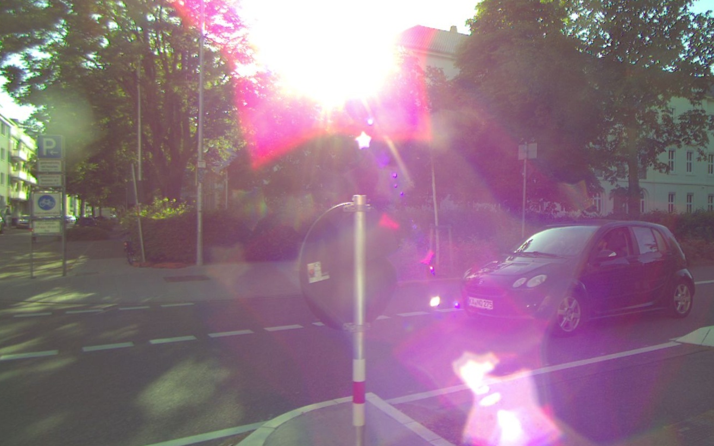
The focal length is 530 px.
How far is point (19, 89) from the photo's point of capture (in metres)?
19.7

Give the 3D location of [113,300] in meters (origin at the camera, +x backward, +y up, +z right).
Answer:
(-9.90, -1.30, -4.24)

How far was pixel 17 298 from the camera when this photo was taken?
10378 mm

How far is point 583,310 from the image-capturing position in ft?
22.0

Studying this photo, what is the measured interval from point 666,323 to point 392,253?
5729 millimetres

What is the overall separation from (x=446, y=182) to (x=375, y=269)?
22722mm

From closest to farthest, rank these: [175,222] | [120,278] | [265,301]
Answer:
[265,301], [120,278], [175,222]

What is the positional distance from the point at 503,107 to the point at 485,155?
7.74ft

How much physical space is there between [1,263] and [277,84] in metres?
10.6

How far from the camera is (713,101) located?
51494 millimetres

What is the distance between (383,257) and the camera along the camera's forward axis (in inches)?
109

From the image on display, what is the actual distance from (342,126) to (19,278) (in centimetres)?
1260

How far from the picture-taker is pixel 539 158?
77.3 ft

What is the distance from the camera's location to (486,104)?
26.2m

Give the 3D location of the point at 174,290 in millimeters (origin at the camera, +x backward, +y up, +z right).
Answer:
(-10853, -1245, -3522)

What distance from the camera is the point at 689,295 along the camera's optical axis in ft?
25.5

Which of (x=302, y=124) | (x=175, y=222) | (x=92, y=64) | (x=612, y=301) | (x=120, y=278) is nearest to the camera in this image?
(x=612, y=301)

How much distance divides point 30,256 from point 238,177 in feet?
35.9

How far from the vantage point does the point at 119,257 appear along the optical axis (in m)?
17.7

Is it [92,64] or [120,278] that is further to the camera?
[92,64]

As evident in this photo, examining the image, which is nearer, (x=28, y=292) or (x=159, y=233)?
(x=28, y=292)

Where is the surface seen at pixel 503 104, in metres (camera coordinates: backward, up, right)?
(-25.44, 5.59, 7.17)

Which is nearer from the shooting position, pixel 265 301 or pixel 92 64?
pixel 265 301
